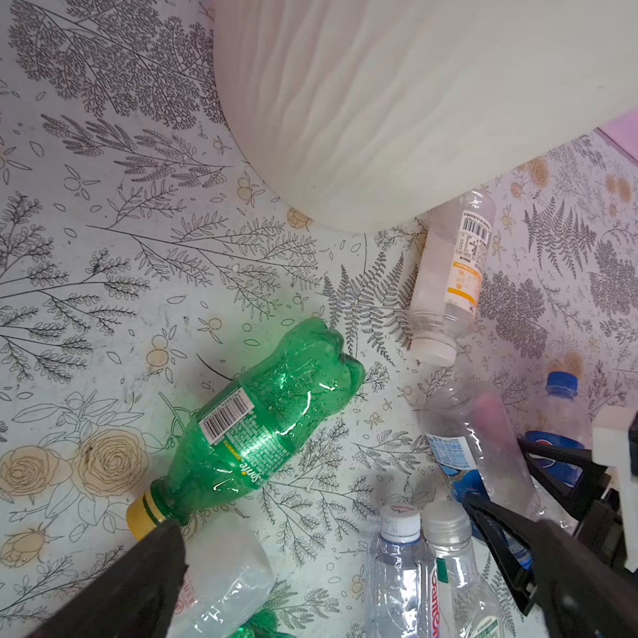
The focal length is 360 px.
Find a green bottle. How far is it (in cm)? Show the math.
Location: (260, 419)
Endpoints: (209, 402), (271, 474)
Size in the image = √((271 − 209)² + (474 − 402)²) = 95 px
Actual size ≈ 5.6 cm
Distance from the camera = focal length × actual size / size in the image = 360 × 5.6 / 95 = 21.2 cm
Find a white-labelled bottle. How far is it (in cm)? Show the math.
Location: (447, 286)
Endpoints: (418, 269), (482, 283)
Size in the image = √((482 − 418)² + (283 − 269)²) = 66 px
Actual size ≈ 5.7 cm
Distance from the camera = focal length × actual size / size in the image = 360 × 5.7 / 66 = 31.1 cm
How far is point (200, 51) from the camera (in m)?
0.270
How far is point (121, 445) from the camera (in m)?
0.229
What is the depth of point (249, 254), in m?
0.276
